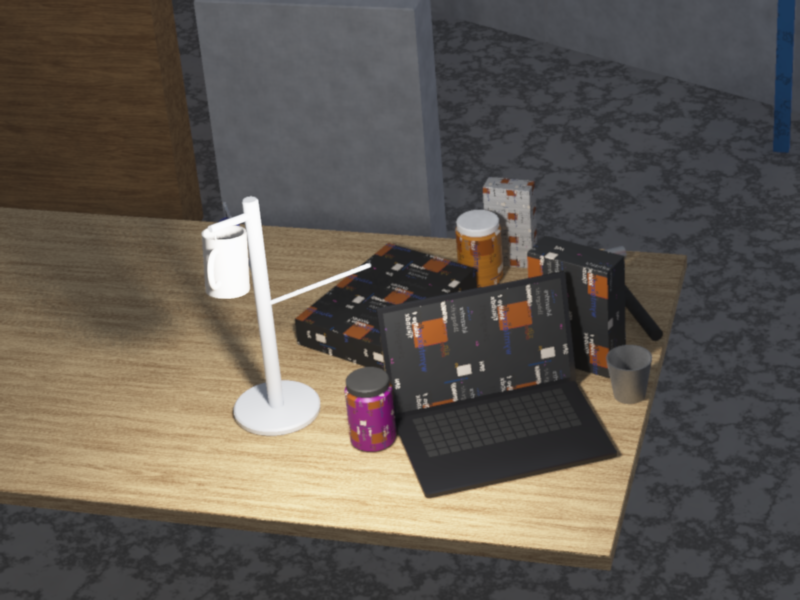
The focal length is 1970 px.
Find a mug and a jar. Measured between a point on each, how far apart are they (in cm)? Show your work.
Mug: pixel (226, 262), depth ≈ 314.1 cm
Jar: pixel (370, 409), depth ≈ 321.8 cm
Difference in the image plane ≈ 33.1 cm
Depth difference = 321.8 - 314.1 = 7.7 cm
Distance = √(difference in the image plane² + depth difference²) = √(33.1² + 7.7²) = 34.0 cm
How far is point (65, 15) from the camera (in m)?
5.331
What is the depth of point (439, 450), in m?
3.239
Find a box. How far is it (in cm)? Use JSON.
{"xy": [378, 285], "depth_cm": 360.0}
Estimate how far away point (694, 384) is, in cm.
489.0
